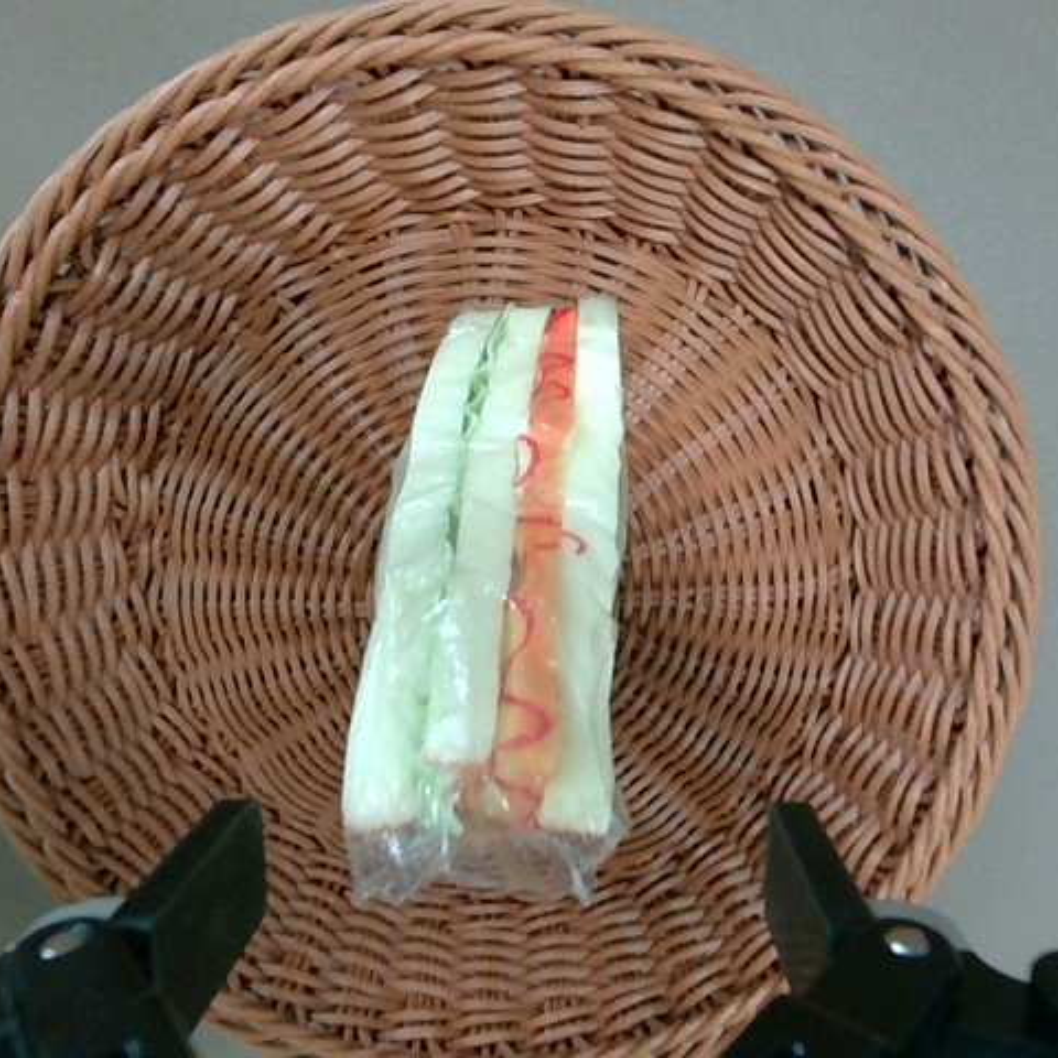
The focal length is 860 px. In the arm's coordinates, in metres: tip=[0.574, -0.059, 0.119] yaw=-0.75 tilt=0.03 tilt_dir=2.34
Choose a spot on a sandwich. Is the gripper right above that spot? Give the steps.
Sandwich: at (499, 600)
Going straight down, the gripper lands at: (522, 814)
Offset right in the picture ≈ -0.005 m
Offset up in the picture ≈ 0.041 m
Picture right, in the arm's axes = (cos(yaw), sin(yaw)) = (cos(-0.75), sin(-0.75)) = (0.732, -0.682)
Picture up, in the arm's axes = (-sin(yaw), cos(yaw)) = (0.682, 0.732)
Move = offset right * picture right + offset up * picture up = -0.005 * (0.732, -0.682) + 0.041 * (0.682, 0.732) = (0.024, 0.033) m
Goal = tip + move = (0.574, -0.059) + (0.024, 0.033) = (0.598, -0.026) m
Distance to move = sqrt(0.024^2 + 0.033^2) = 0.041 m
Lined up (within 0.02 m)? 0.041 >= 0.02, so no
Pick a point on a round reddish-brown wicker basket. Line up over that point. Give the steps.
Round reddish-brown wicker basket: at (139, 441)
Going straight down, the gripper lands at: (522, 814)
Offset right in the picture ≈ -0.125 m
Offset up in the picture ≈ 0.067 m
Picture right, in the arm's axes = (cos(yaw), sin(yaw)) = (cos(-0.75), sin(-0.75)) = (0.732, -0.682)
Picture up, in the arm's axes = (-sin(yaw), cos(yaw)) = (0.682, 0.732)
Move = offset right * picture right + offset up * picture up = -0.125 * (0.732, -0.682) + 0.067 * (0.682, 0.732) = (-0.046, 0.134) m
Goal = tip + move = (0.574, -0.059) + (-0.046, 0.134) = (0.528, 0.075) m
Distance to move = sqrt((-0.046)^2 + 0.134^2) = 0.142 m
Lined up to begin with (within 0.02 m)? 0.142 >= 0.02, so no
